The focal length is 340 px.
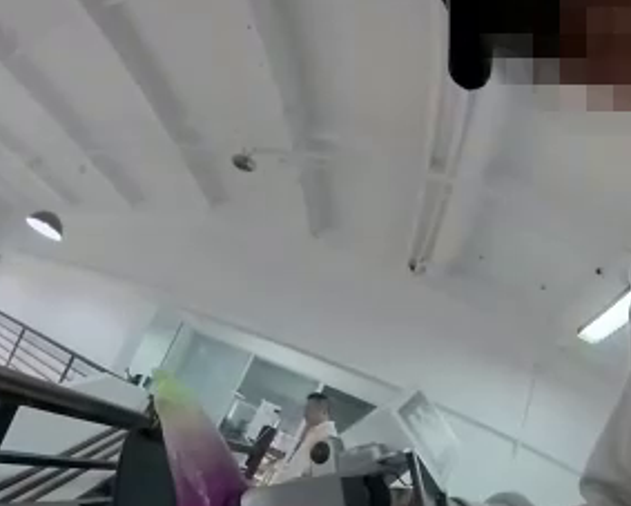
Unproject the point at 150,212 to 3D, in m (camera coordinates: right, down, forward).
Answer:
(-2.499, -0.753, 5.004)

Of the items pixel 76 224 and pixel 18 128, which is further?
pixel 76 224

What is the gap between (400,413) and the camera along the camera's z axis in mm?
216

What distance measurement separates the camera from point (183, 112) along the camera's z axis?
3.533 m

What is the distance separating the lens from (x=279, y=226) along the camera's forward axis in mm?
4577

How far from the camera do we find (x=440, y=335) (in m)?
3.610

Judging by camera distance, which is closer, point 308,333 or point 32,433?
point 32,433

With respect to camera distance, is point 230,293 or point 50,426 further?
point 230,293

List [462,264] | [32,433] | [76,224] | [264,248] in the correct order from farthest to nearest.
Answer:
[76,224], [264,248], [462,264], [32,433]

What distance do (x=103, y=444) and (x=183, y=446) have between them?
3729 millimetres

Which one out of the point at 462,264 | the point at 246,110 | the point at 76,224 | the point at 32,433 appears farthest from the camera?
the point at 76,224

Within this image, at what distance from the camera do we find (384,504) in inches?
6.58

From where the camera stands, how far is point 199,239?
4.580 metres

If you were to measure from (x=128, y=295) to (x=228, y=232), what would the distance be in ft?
5.736

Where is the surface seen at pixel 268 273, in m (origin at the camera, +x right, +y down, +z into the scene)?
(-0.553, 0.233, 4.178)

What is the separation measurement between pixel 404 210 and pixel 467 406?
197.1 centimetres

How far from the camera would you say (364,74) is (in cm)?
273.7

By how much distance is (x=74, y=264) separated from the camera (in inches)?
182.52

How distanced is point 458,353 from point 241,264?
264.8cm

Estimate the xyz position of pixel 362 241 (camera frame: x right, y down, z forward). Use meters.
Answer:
(0.553, -0.135, 4.330)

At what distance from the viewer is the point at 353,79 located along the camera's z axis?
2795mm

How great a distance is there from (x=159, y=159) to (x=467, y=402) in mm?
4433

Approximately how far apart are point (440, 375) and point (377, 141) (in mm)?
2224
